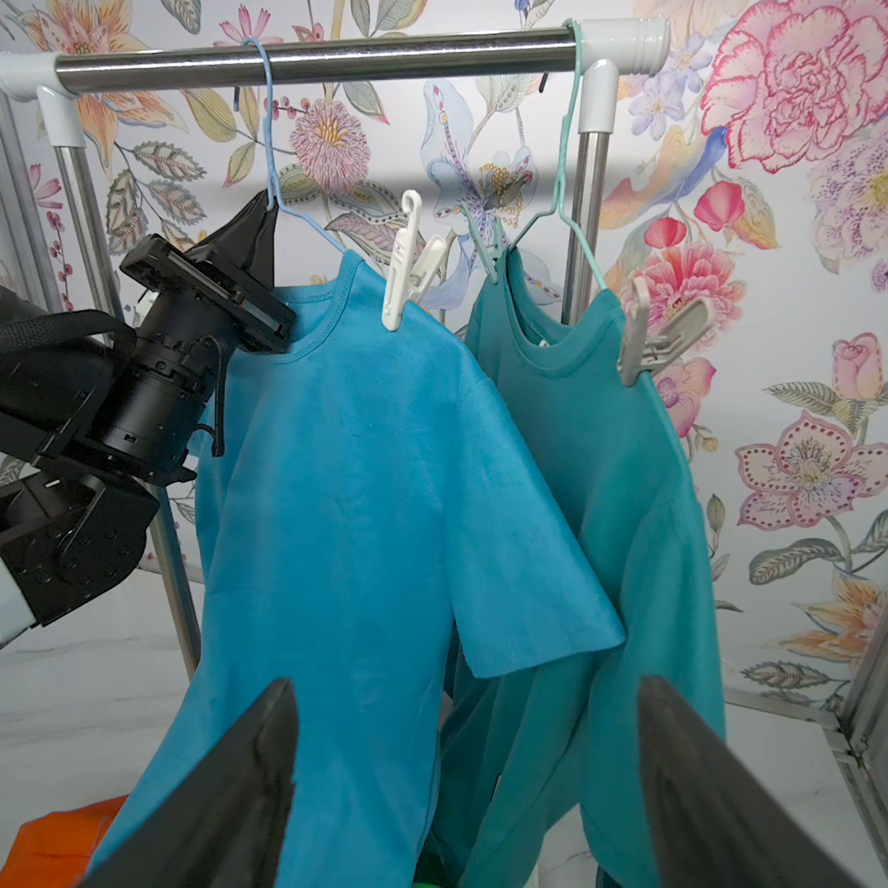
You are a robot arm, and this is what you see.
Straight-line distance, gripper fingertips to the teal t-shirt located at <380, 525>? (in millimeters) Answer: around 280 mm
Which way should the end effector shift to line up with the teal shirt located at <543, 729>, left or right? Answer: right
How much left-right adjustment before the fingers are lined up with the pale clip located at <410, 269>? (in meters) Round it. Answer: 0.04 m to the left
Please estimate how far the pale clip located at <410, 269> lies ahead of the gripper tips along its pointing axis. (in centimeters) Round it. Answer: around 26 cm
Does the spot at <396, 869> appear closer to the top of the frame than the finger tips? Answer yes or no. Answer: no
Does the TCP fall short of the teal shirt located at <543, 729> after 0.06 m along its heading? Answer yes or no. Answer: yes
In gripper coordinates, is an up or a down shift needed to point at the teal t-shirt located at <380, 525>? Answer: down
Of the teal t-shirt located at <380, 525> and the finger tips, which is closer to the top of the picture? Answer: the teal t-shirt located at <380, 525>
